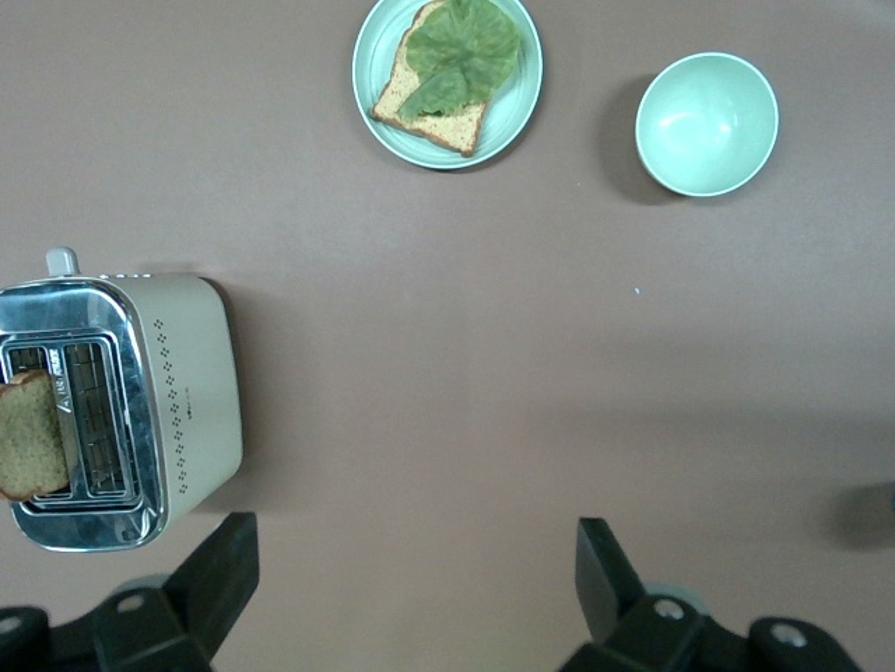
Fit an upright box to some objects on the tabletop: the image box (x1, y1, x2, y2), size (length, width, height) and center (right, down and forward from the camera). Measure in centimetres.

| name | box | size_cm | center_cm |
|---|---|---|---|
| mint green bowl | [635, 52, 779, 197] | [12.9, 12.9, 4.7] | [25.7, -21.1, 55.0] |

